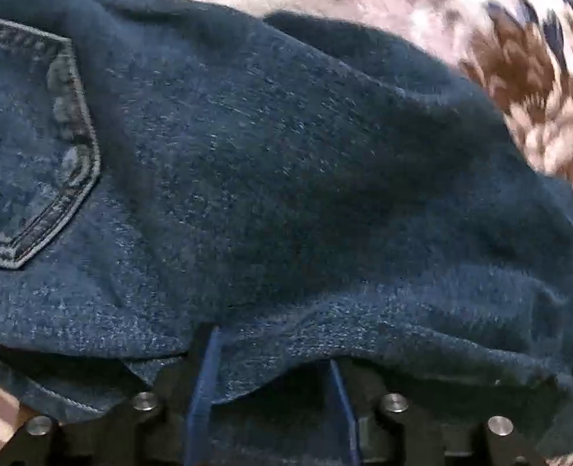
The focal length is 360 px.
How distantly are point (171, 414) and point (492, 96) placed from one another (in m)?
0.211

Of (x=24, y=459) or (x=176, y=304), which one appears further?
(x=176, y=304)

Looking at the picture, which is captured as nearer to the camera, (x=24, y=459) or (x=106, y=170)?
(x=24, y=459)

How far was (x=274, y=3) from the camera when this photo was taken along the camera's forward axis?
14.5 cm

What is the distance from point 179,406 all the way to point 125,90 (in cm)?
10.2

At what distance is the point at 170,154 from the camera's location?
0.109m

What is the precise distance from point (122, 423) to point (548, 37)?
31.0cm

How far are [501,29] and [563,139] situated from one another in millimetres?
84

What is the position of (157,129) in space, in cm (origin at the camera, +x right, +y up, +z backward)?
(-4.2, 3.4, -10.9)

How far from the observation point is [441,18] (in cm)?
16.1

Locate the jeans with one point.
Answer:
(264, 195)

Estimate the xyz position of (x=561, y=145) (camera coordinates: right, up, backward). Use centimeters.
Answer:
(18.4, 5.9, -18.2)

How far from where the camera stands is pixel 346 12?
0.151 metres

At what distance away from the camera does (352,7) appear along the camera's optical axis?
0.498ft

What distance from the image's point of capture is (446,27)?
0.162 meters

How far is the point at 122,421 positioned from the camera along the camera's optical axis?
6.2 cm

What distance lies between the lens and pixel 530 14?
17.4cm
